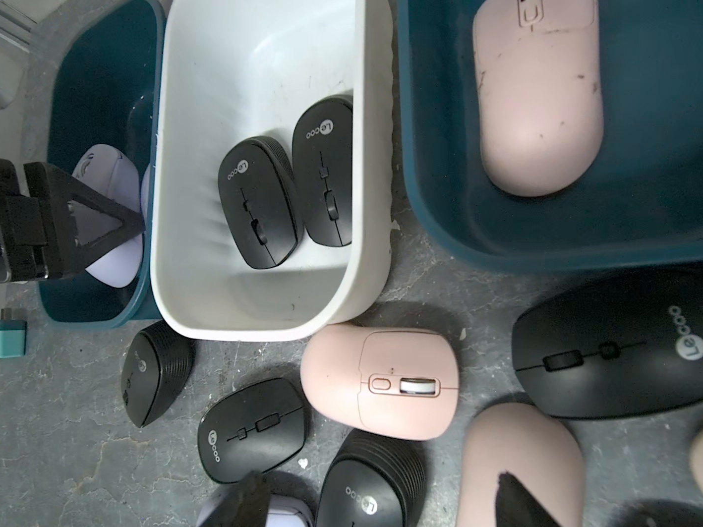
Physically, the pale pink oval mouse at pixel x=377, y=377 is about 9.7 cm in length.
Of the two, the white bin and the black mouse at pixel x=374, y=484, the one nearest the camera is the black mouse.
Measured point to point, the black mouse at pixel x=374, y=484 and the white bin at pixel x=258, y=58 are 31.2 cm apart.
